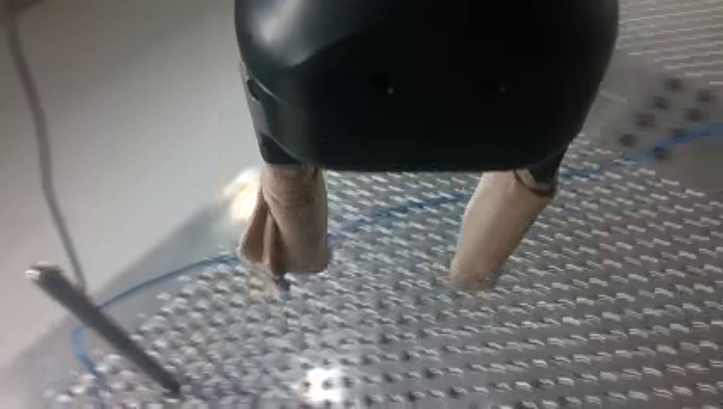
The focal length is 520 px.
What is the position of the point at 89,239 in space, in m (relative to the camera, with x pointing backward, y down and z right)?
(-0.454, 0.016, -0.242)

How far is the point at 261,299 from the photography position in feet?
1.314

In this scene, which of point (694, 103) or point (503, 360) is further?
point (694, 103)

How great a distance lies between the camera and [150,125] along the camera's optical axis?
21.14 inches

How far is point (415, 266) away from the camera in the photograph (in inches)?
15.92

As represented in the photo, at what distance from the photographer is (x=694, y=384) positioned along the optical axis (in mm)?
334

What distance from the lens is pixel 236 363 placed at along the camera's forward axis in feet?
1.220

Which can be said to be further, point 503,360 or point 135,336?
point 135,336

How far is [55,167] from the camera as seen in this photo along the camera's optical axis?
0.514 metres

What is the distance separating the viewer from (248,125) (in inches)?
20.53

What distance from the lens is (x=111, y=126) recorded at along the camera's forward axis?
542mm

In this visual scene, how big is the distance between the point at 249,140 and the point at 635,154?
35.2 cm

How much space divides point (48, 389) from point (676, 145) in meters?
0.536

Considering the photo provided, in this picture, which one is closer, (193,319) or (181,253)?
(193,319)

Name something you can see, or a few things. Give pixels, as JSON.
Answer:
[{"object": "cable", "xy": [384, 212]}]

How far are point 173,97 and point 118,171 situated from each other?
10.8 centimetres

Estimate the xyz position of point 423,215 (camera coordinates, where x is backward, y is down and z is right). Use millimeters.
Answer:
(-433, -4, 47)

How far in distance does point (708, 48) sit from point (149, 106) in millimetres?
579
